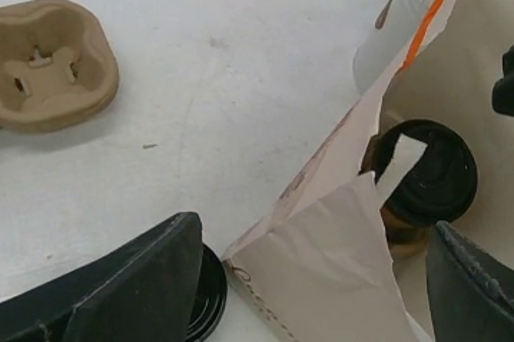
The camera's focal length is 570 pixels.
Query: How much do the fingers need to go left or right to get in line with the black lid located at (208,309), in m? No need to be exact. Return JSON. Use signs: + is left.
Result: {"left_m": 0.09}
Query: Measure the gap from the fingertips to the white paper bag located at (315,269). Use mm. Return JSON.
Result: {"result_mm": 176}
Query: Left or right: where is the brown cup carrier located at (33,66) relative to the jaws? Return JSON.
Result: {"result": "left"}
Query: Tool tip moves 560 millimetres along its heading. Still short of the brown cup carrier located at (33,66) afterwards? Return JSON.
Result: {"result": false}
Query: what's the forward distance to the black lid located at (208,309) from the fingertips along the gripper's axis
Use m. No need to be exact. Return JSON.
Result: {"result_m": 0.11}
